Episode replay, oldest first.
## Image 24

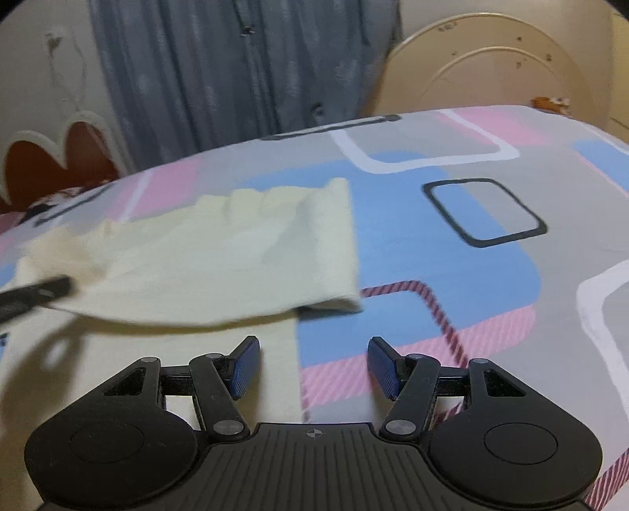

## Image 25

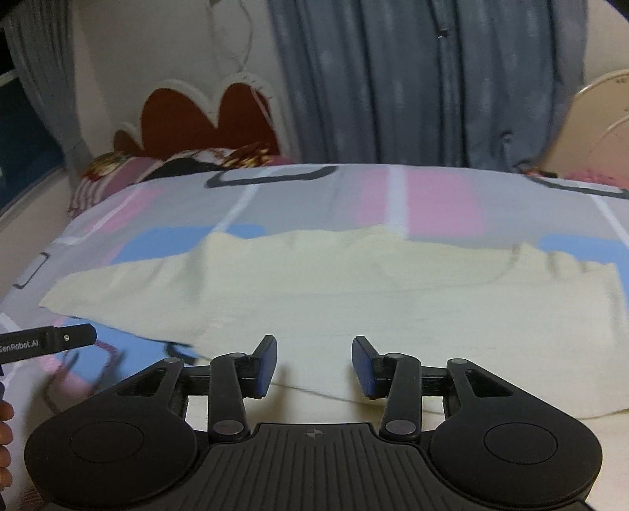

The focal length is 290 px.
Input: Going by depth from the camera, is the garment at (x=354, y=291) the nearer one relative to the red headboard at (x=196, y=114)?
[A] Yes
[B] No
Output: A
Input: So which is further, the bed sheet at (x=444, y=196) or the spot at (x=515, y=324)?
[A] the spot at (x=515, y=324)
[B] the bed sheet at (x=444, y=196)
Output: B
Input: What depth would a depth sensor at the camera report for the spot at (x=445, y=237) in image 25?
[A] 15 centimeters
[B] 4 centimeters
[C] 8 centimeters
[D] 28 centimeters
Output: D
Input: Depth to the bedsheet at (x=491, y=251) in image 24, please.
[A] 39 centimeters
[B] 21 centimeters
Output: B
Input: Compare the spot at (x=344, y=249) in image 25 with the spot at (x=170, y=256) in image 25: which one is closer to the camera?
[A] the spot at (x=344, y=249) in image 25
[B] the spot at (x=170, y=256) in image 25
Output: A
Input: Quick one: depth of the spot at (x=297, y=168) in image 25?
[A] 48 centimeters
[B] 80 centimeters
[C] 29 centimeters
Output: A
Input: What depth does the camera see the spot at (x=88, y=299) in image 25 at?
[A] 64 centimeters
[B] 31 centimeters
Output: B
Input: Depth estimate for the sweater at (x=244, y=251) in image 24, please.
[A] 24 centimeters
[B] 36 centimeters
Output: A
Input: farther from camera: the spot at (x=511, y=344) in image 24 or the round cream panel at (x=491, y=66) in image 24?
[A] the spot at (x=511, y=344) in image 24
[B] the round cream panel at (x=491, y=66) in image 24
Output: B
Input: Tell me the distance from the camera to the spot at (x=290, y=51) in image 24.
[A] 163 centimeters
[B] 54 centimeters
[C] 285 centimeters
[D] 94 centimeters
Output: D
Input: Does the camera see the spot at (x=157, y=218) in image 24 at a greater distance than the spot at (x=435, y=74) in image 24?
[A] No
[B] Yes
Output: A
